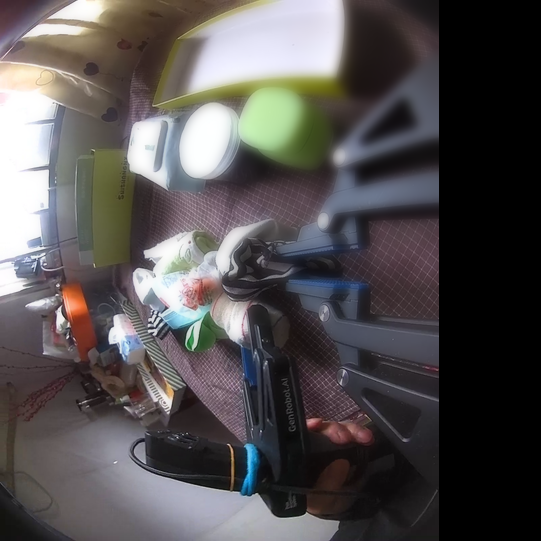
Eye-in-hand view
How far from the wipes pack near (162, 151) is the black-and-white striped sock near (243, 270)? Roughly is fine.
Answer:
17 centimeters.
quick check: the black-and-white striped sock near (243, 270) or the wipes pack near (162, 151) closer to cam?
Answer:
The black-and-white striped sock.
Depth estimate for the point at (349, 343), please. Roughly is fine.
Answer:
6 centimeters.
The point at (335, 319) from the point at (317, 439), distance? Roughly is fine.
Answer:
11 centimeters.
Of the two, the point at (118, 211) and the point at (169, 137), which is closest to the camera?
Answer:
The point at (169, 137).
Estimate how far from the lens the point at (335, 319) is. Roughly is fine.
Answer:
7 centimeters.
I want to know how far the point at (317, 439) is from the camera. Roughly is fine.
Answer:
10 centimeters.
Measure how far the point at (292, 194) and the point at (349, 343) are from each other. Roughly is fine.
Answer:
14 centimeters.
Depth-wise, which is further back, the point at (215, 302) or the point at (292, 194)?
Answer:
The point at (215, 302).
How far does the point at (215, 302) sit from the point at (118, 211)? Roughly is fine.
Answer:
34 centimeters.
